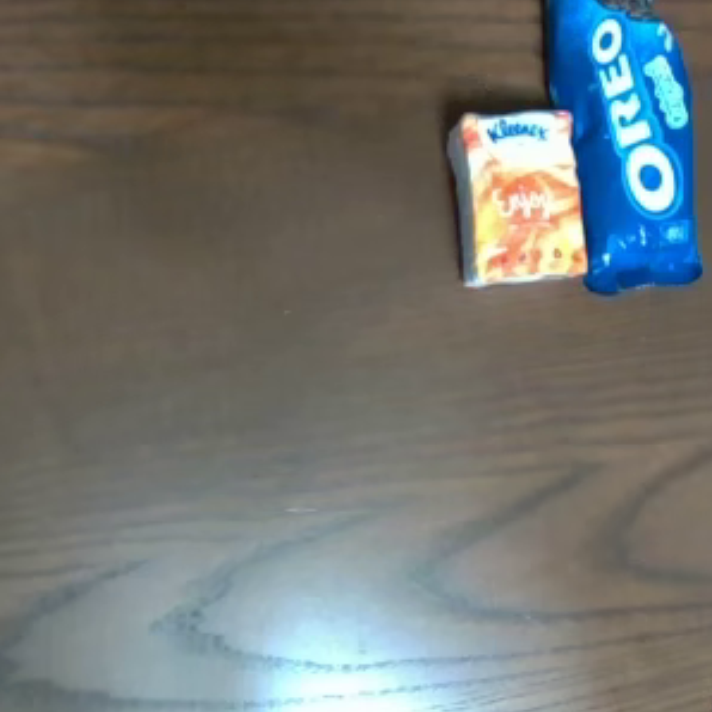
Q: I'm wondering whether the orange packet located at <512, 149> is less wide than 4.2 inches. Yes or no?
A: yes
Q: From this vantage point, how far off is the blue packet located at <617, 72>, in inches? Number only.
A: 13
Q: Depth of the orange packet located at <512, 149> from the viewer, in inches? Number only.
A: 13
